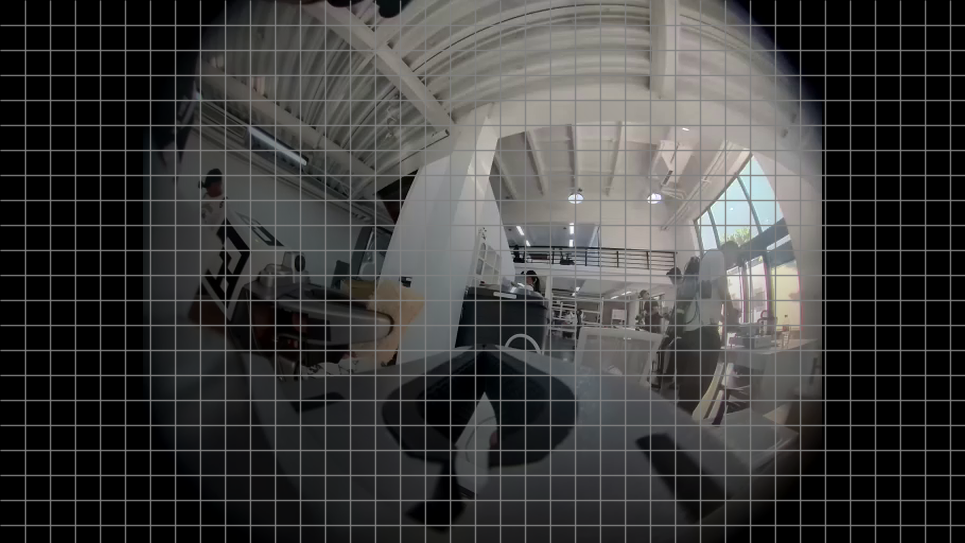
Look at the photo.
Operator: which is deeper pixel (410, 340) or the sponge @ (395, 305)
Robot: Pixel (410, 340) is farther.
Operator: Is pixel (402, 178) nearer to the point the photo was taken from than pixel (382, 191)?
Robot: Yes.
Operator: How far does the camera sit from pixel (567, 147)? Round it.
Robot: About 4.3 meters.
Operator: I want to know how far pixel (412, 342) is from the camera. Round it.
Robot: It's about 0.7 meters away.
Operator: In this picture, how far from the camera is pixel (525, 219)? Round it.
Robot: Close to 6.8 meters.
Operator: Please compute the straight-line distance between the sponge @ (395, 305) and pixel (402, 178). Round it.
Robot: It comes to 2.6 meters.
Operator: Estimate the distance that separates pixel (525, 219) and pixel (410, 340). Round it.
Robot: Approximately 6.9 meters.
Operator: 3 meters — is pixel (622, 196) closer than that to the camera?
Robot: No.
